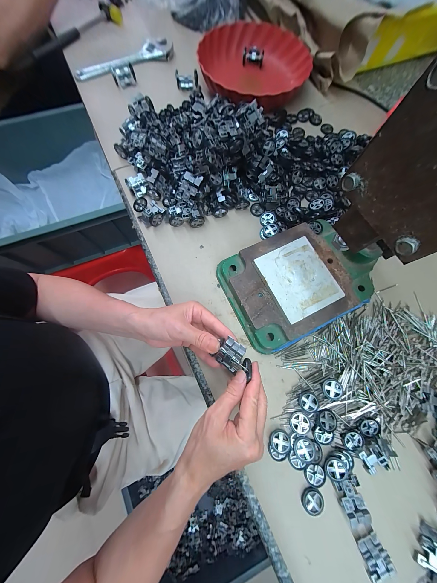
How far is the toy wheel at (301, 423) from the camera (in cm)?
27.1
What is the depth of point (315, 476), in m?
0.256
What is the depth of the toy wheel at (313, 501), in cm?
24.8
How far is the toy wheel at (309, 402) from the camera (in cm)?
27.7
